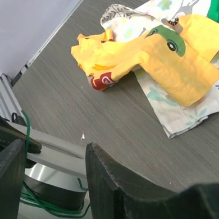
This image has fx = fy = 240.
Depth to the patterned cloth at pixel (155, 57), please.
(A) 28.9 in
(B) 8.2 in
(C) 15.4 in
C
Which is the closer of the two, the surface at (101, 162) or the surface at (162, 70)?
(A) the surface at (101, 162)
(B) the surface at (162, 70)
A
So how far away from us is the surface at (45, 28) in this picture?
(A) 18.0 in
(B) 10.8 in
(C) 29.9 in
C
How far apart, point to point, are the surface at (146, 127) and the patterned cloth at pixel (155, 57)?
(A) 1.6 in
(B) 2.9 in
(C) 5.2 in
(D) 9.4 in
C
